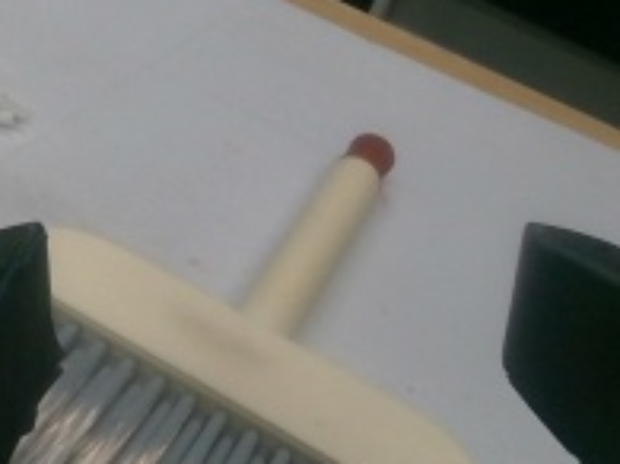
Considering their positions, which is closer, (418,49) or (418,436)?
(418,436)

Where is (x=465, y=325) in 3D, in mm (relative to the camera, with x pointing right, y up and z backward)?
(59, -36, -273)

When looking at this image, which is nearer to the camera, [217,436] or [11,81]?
[217,436]

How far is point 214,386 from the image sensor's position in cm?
18.2

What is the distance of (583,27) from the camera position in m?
1.572

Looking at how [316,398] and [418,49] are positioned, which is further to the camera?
[418,49]

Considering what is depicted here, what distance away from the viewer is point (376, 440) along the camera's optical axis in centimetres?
18.8

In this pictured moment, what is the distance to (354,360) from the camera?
23.9 centimetres

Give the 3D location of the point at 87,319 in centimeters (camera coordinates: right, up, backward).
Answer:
(-6.2, -2.5, -18.7)

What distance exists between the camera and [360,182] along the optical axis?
294mm

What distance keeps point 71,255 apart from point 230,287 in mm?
62

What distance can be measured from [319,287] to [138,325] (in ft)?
0.269

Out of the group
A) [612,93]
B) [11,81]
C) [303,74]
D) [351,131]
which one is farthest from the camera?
[612,93]

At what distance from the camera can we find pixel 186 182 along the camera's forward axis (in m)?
0.280

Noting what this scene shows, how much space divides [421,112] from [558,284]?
317mm

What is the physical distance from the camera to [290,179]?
306mm

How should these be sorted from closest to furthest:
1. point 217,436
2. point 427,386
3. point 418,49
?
point 217,436 → point 427,386 → point 418,49

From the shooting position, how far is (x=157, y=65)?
13.53 inches

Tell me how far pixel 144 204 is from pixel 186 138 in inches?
2.09

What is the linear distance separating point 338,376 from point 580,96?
159.2 cm

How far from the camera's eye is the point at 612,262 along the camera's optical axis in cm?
8.7

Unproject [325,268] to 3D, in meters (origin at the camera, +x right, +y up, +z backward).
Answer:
(0.005, -0.014, -0.257)
